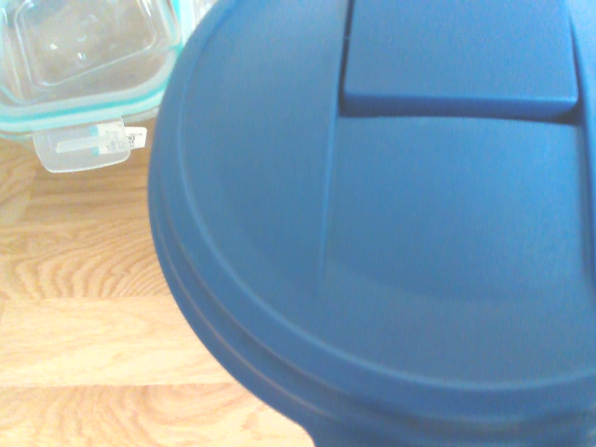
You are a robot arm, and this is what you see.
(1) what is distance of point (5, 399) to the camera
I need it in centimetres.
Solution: 30.8 cm
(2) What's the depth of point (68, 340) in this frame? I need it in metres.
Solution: 0.320 m
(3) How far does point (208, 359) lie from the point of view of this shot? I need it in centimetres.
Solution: 31.2 cm
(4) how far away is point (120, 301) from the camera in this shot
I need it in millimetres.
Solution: 328 mm
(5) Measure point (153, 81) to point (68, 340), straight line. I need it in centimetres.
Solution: 15.2 cm
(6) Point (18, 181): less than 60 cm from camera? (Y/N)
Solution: Y
